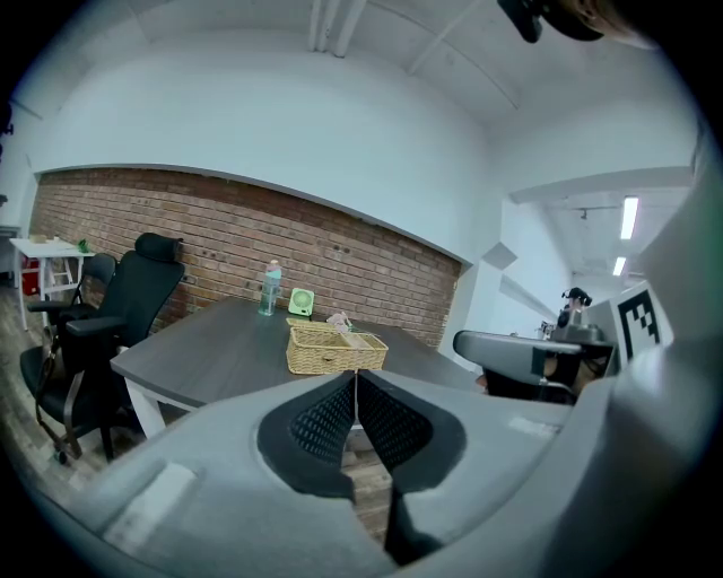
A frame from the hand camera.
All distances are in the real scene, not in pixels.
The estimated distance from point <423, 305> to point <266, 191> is 1409 mm.
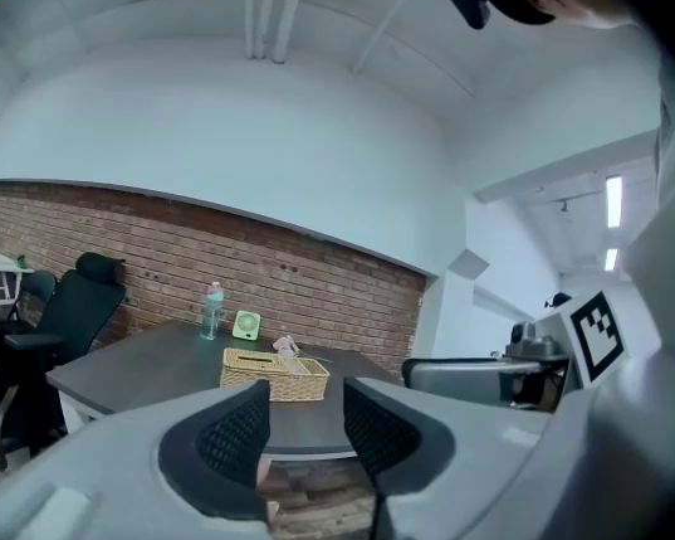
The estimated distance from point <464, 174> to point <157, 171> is 2313 mm.
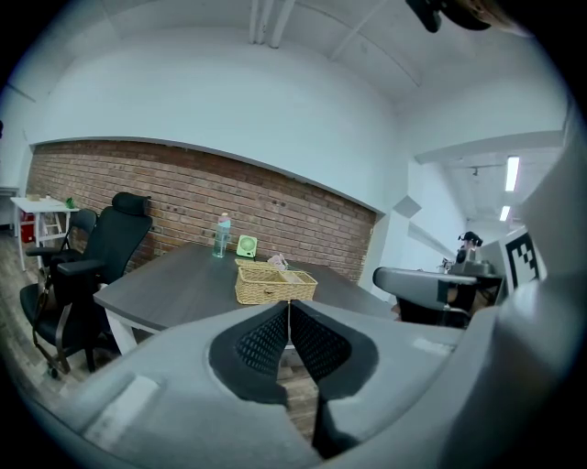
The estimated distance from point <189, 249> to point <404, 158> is 2130 mm.
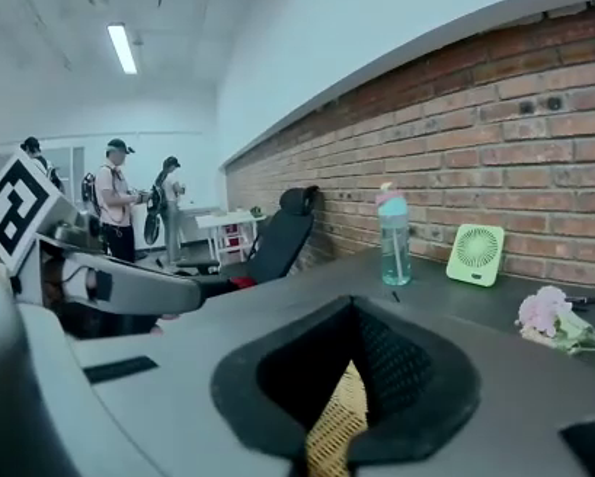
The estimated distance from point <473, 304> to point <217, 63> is 4438 mm.
